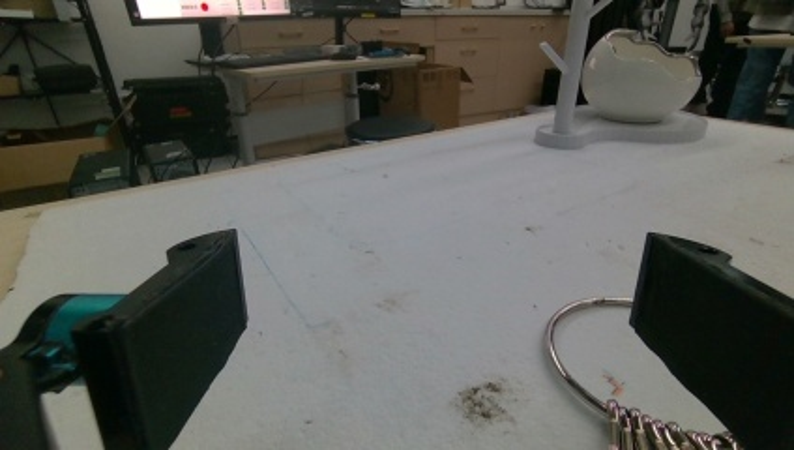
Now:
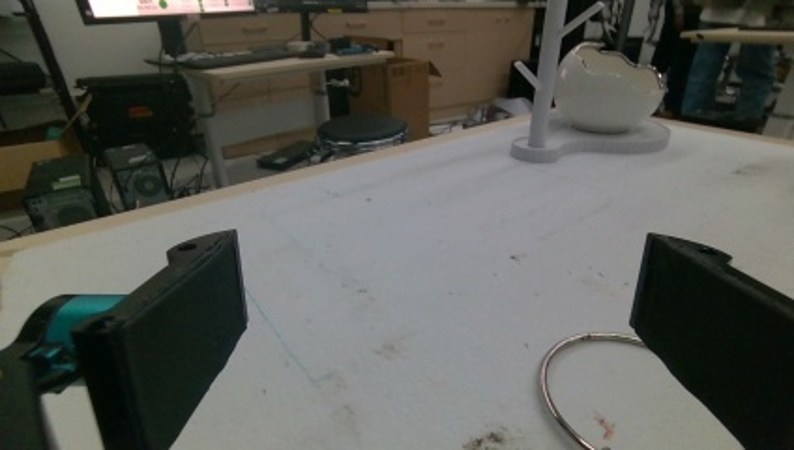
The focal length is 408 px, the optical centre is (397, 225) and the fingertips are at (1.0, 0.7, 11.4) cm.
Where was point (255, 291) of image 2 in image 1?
[263, 248]
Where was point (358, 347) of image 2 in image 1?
[359, 300]
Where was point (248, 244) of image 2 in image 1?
[262, 210]
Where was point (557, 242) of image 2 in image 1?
[576, 218]
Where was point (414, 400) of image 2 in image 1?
[411, 349]
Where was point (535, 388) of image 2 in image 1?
[540, 345]
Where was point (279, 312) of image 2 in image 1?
[285, 266]
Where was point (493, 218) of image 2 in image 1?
[511, 195]
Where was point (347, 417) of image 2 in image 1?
[340, 360]
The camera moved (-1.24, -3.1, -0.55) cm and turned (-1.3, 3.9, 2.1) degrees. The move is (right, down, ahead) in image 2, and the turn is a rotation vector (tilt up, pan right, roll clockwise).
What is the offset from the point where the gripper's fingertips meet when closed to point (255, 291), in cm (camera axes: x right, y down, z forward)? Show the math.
Match in image 1: (263, 248)
Lens distortion: small
Without the rotation = (263, 248) rotated by (1.3, -3.9, -2.1) degrees = (232, 245)
Shift in y = 245 - 291 = -46 px
Pixels from centre = 245 - 225 = 20 px
Depth = (focal length * move down - pixels from centre * move ahead) / shift = (408 * (-3.1) - 20 * (-0.55)) / (-46) = (-1264.8 - (-11)) / (-46) = -1253.8 / (-46) = 27.3 cm
Right of the camera = (x - centre x) * depth / focal length = (255 - 397) * 27.3 / 408 = -9.5 cm
Down from the camera = (y - centre y) * depth / focal length = (291 - 225) * 27.3 / 408 = 4.4 cm
Offset = (right, down, depth) - fingertips = (-9.5, 4.4, 27.3) - (1.0, 0.7, 11.4) = (-10.5, 3.7, 15.9) cm
Between the fingers? no
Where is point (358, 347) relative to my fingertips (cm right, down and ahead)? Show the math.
Match in image 1: (359, 300)
Lens distortion: small
Without the rotation = (359, 300) rotated by (1.3, -3.9, -2.1) degrees = (334, 293)
Shift in y = 293 - 347 = -54 px
Pixels from centre = 293 - 225 = 68 px
Depth = (focal length * move down - pixels from centre * move ahead) / shift = (408 * (-3.1) - 68 * (-0.55)) / (-54) = (-1264.8 - (-37.4)) / (-54) = -1227.4 / (-54) = 22.7 cm
Right of the camera = (x - centre x) * depth / focal length = (358 - 397) * 22.7 / 408 = -2.2 cm
Down from the camera = (y - centre y) * depth / focal length = (347 - 225) * 22.7 / 408 = 6.8 cm
Offset = (right, down, depth) - fingertips = (-2.2, 6.8, 22.7) - (1.0, 0.7, 11.4) = (-3.2, 6.1, 11.3) cm
Between the fingers? no
